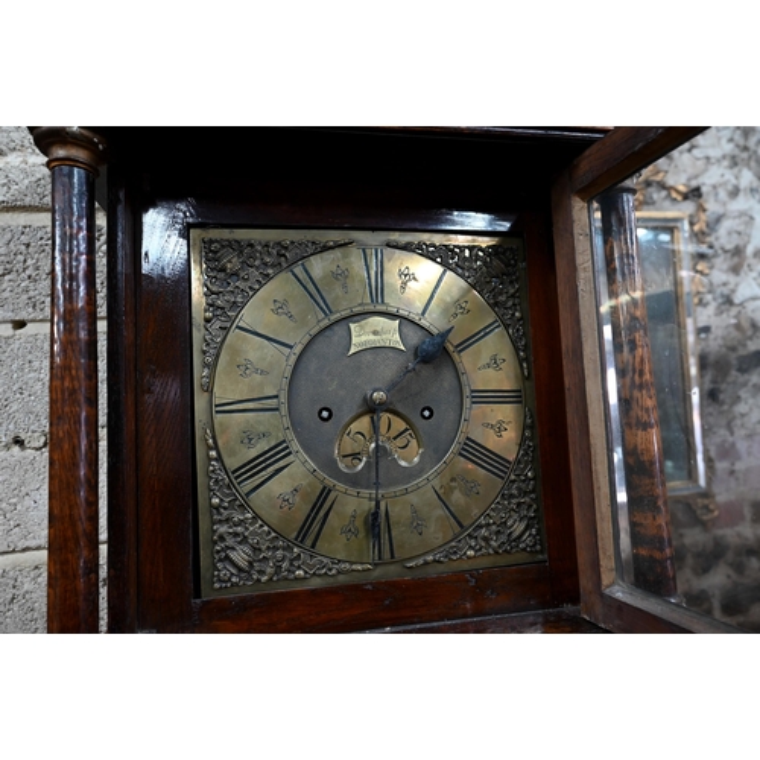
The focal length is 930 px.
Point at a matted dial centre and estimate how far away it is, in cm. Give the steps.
Location: (354, 400)
Endpoints: (291, 374), (456, 438)
Size in pixels = √((456 - 291)² + (438 - 374)²) = 177 px
True size ≈ 15.3 cm
Distance from the camera = focal length · true size / size in pixels = 930 · 15.3 / 177 = 80.4 cm
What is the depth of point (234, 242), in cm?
79.8
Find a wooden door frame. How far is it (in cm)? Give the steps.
Location: (589, 382)
Endpoints: (589, 149), (611, 628)
Size in pixels = √((611 - 589)² + (628 - 149)²) = 480 px
True size ≈ 41.4 cm
Distance from the camera = focal length · true size / size in pixels = 930 · 41.4 / 480 = 80.2 cm
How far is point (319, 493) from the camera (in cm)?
78.5
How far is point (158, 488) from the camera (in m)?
0.756
